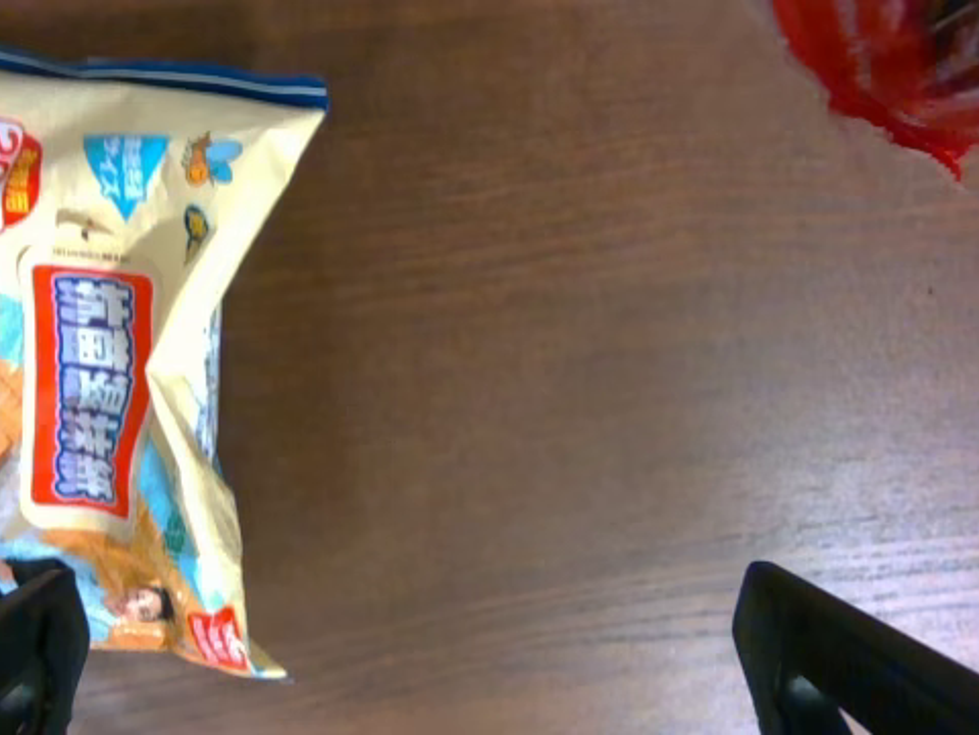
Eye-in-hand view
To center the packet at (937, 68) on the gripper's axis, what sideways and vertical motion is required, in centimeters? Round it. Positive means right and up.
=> +20, +6
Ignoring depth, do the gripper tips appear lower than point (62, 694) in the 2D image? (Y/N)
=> N
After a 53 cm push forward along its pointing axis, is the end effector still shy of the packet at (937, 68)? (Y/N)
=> N
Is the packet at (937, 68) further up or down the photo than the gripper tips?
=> up
